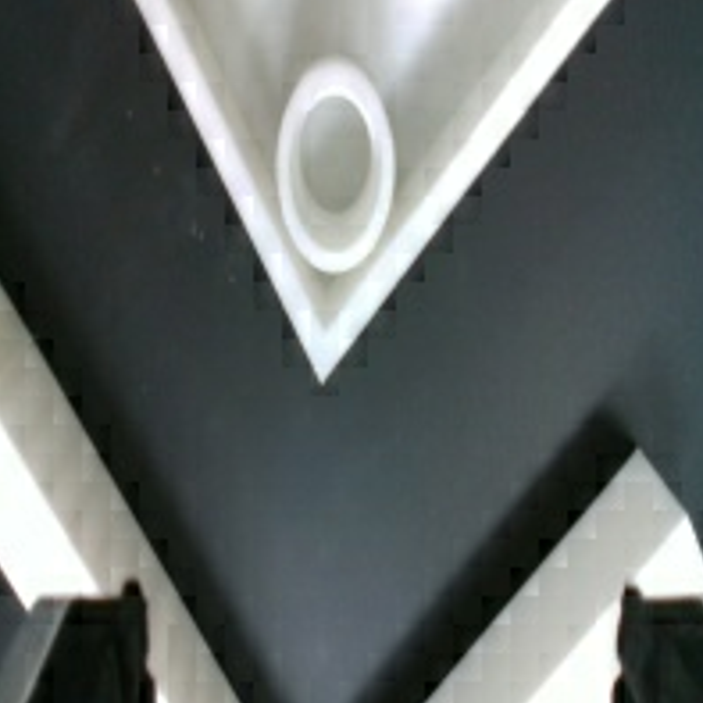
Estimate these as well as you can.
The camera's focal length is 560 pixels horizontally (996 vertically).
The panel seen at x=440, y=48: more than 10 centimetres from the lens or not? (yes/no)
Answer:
Yes
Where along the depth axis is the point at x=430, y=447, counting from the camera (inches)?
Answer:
7.9 inches
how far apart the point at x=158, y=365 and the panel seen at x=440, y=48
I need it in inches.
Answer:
4.3 inches
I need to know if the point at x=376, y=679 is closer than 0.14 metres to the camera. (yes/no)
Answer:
No
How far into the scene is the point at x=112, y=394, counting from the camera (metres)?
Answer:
0.189 metres
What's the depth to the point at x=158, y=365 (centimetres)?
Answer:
18.8 centimetres
